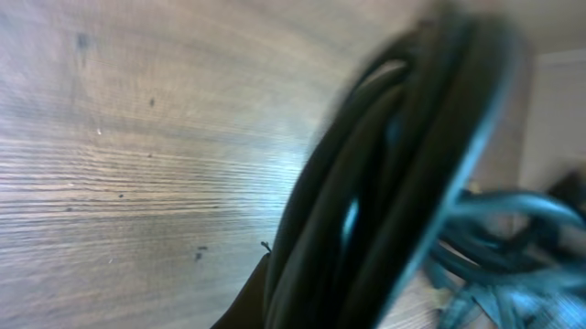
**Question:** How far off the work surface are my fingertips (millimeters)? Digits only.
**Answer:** 133

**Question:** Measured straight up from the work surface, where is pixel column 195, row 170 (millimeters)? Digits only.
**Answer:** 0

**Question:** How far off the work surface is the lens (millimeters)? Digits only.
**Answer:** 203

